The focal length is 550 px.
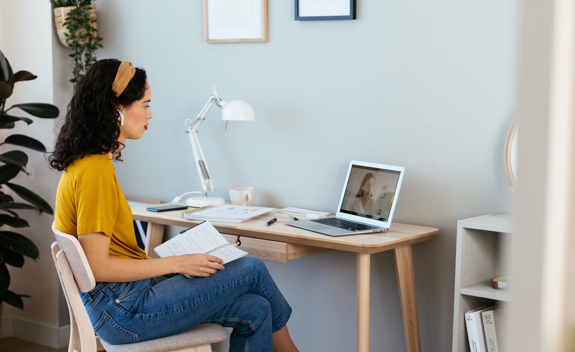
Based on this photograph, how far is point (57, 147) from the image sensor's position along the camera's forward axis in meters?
1.62

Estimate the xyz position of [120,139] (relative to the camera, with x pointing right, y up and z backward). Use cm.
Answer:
(-53, 12, -174)

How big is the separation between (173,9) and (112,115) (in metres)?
1.29

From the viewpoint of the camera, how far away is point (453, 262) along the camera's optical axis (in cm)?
205

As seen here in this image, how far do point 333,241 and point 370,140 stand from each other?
23.8 inches

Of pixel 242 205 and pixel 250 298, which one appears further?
pixel 242 205

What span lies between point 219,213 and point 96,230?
2.46 ft

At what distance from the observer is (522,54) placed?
278 mm

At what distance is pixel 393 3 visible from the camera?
2.13 meters

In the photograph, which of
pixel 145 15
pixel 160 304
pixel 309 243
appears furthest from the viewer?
pixel 145 15

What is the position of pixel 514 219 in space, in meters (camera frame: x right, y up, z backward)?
(0.12, -0.02, -0.29)

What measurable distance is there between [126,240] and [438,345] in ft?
4.13

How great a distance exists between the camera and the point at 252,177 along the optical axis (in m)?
2.59

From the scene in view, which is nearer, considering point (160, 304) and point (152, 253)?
point (160, 304)

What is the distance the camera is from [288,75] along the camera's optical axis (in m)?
2.43

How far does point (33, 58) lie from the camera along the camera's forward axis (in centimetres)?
292

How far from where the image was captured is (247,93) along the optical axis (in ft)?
8.41

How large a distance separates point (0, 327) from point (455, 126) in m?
2.60

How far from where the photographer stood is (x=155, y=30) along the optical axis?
2.82 meters

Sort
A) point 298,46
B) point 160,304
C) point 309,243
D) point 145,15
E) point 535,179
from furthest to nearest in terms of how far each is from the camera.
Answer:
point 145,15
point 298,46
point 309,243
point 160,304
point 535,179

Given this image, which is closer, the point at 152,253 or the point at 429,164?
the point at 429,164

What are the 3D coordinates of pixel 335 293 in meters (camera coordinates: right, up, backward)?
(0.21, -0.51, -2.39)

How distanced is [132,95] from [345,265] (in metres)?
1.17
